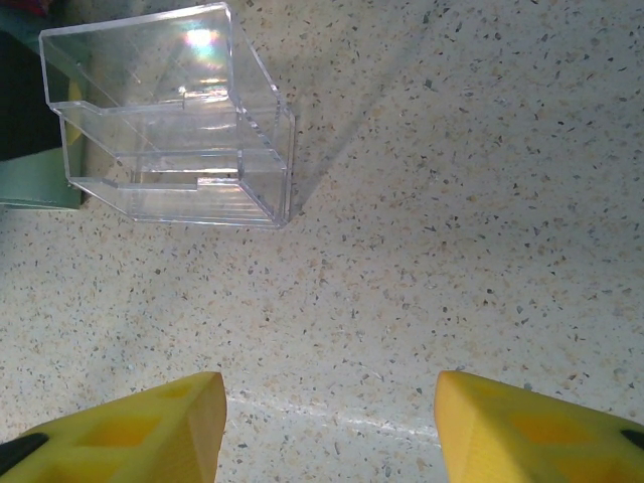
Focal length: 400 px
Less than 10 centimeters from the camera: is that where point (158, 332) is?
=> Nope.
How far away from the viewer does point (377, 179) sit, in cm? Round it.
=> 19
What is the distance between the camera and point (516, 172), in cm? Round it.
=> 17
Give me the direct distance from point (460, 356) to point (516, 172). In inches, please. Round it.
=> 3
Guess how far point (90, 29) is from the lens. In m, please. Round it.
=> 0.17
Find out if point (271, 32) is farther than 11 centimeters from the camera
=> Yep.
